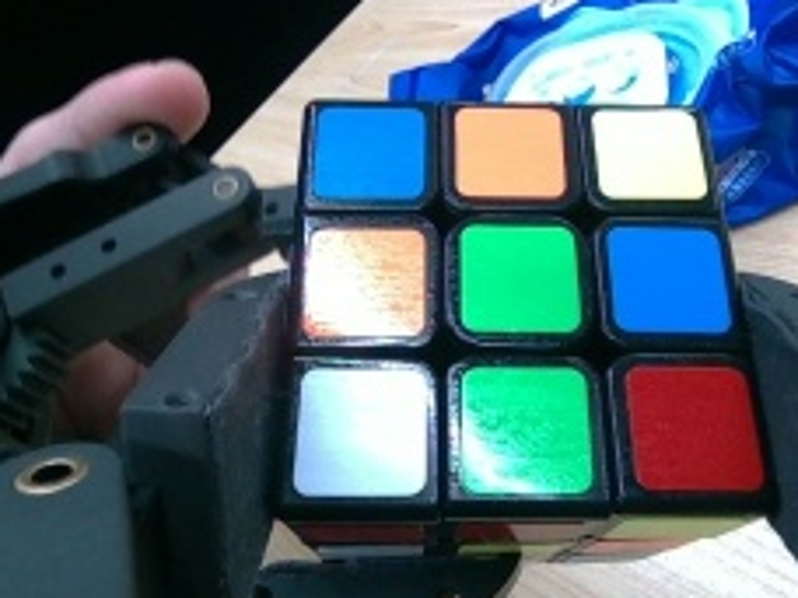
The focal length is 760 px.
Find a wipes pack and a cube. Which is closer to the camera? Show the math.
Wipes pack: at (684, 33), depth ~ 29.4 cm
Cube: at (512, 295), depth ~ 9.4 cm
Depths: 9.4 < 29.4
Closer to the camera: cube
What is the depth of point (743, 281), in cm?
9.8
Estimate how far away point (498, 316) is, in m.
0.093
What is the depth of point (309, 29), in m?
1.191
